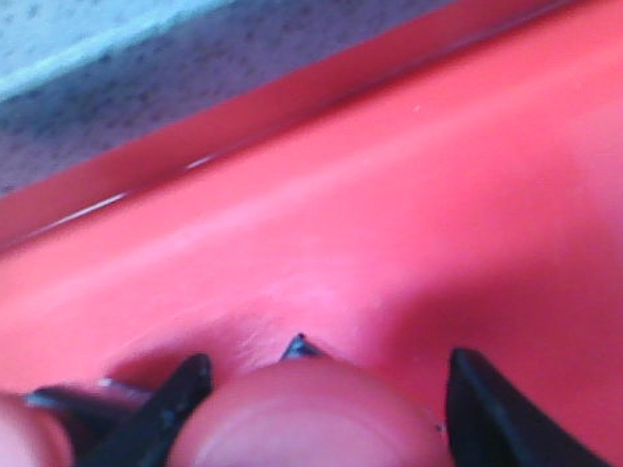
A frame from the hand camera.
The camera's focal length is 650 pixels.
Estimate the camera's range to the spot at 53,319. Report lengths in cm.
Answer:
21.5 cm
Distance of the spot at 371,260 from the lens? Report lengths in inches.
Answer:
7.9 in
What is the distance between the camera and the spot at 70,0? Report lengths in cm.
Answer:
12.7 cm
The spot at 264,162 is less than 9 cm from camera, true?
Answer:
No
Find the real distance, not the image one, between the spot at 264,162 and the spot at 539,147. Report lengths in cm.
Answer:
8.6 cm
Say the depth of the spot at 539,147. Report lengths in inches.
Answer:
7.8 in
